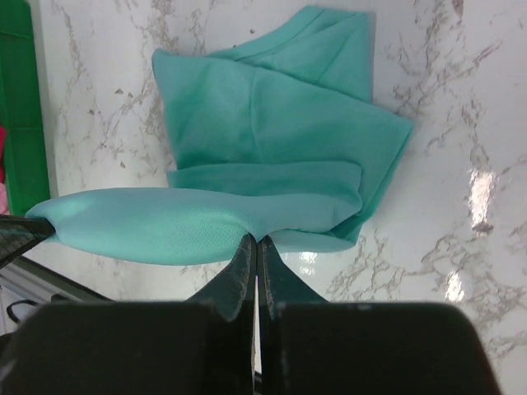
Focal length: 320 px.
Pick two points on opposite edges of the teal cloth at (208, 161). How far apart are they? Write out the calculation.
Real size ≈ 28.3 cm
Edge pixels: (28, 213), (385, 110)
Size in the image = √((385 − 28)² + (213 − 110)²) = 372 px
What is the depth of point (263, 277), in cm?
9.6
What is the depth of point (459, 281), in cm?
25.7
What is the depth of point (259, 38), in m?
0.29
